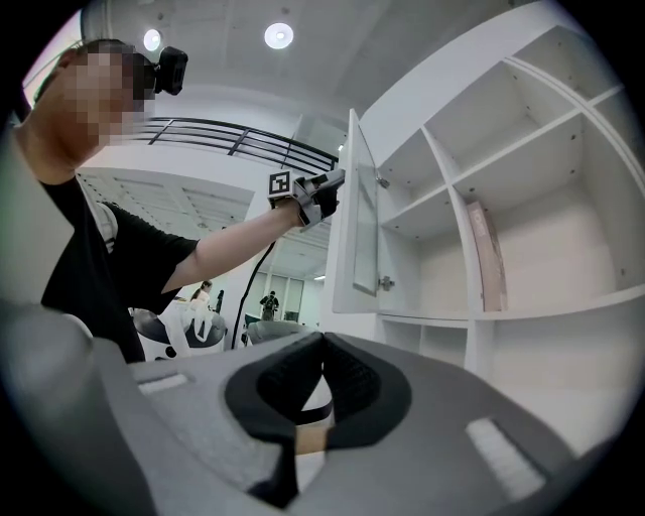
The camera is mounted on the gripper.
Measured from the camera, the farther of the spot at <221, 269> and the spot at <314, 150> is the spot at <314, 150>.
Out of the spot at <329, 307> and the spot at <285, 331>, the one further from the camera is the spot at <329, 307>.
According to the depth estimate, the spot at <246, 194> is 1.65 m from the camera.
